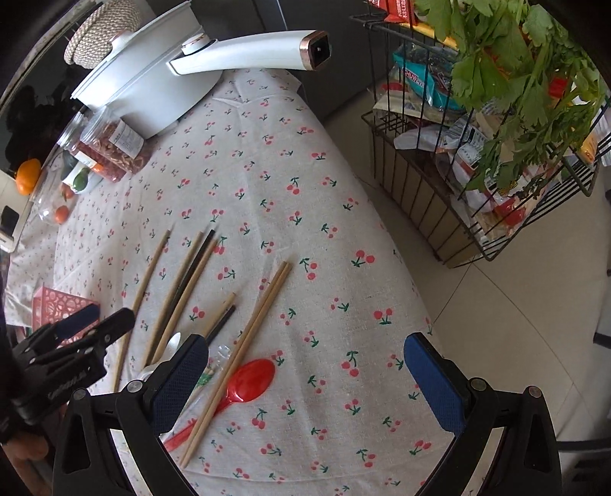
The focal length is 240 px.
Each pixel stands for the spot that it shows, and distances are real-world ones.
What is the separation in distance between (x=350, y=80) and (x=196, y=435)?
801 mm

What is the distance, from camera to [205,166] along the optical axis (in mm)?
235

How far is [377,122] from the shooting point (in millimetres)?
319

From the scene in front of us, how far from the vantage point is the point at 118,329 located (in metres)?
0.133

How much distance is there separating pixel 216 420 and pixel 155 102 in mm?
389

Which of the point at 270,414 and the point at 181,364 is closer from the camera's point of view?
the point at 181,364

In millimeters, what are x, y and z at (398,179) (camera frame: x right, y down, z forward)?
(161, -159, 375)

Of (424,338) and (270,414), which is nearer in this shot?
(424,338)

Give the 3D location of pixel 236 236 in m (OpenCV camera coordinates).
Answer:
(-0.064, -0.029, 0.203)

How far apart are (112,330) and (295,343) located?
14.2 centimetres

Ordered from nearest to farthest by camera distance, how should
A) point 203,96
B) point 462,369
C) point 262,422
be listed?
point 262,422 < point 203,96 < point 462,369

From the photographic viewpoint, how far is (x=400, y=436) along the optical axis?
0.423 ft

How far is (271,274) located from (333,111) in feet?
2.141

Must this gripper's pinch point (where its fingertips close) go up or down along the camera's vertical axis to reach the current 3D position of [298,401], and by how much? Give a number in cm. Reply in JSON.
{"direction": "down", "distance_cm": 6.1}

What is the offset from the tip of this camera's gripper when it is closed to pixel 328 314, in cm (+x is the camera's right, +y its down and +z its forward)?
(1.4, -0.3, 3.8)

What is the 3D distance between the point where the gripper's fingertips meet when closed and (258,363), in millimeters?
65

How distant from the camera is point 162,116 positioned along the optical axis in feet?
0.793

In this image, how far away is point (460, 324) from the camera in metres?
0.425

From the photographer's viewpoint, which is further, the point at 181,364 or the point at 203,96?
the point at 203,96

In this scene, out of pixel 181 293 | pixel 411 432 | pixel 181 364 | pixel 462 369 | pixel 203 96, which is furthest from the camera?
pixel 462 369

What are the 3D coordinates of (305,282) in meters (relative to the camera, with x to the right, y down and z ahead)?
(-0.001, 0.011, 0.177)

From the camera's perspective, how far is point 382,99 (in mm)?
264

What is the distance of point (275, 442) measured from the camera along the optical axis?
14.6 centimetres

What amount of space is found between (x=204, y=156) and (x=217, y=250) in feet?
0.430

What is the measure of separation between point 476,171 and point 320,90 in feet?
1.549

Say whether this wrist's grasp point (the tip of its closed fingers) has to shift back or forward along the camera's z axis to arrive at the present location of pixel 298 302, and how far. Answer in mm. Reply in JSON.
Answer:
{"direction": "forward", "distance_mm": 46}

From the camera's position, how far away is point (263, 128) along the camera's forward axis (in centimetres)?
23.2
